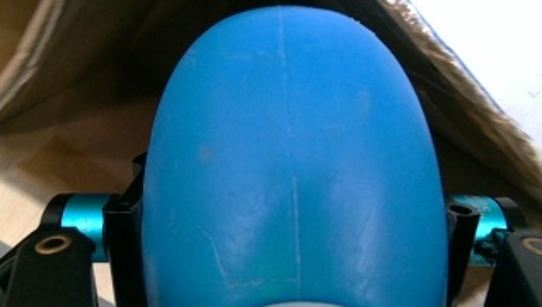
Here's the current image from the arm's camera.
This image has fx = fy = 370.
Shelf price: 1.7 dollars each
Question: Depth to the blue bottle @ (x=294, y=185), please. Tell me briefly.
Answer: Its depth is about 0.068 m.

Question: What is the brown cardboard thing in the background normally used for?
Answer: Cardboard like that is normally used for packing and carrying things.

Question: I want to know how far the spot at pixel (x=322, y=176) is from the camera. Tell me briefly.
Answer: About 0.069 m.

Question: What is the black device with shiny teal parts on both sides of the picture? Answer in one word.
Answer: Gripper

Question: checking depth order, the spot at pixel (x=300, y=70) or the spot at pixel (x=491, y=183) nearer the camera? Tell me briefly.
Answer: The spot at pixel (x=300, y=70), it seems.

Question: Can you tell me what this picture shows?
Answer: A smooth, rounded blue object with light scratches and a faint seam sits between black and teal gripper parts, with brown cardboard behind it.

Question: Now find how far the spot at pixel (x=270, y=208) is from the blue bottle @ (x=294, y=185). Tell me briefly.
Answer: Roughly 0.006 m in a straight line.

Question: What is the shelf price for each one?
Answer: 1.7 dollars

